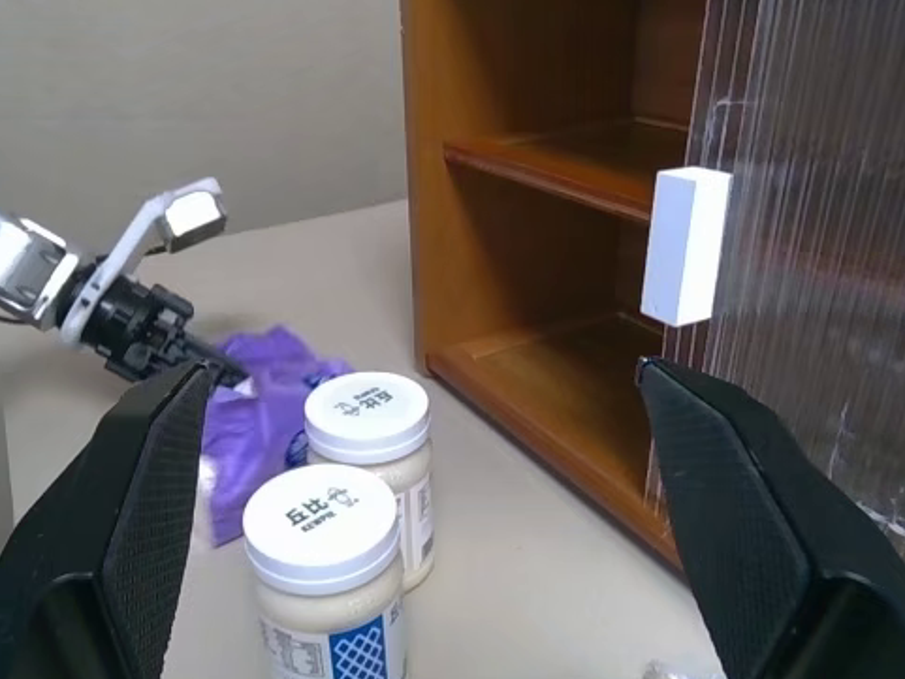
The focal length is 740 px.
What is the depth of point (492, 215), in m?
0.488
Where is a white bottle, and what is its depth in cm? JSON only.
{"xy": [322, 529], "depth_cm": 26.2}
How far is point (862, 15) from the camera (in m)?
0.217
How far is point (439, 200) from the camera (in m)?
0.470
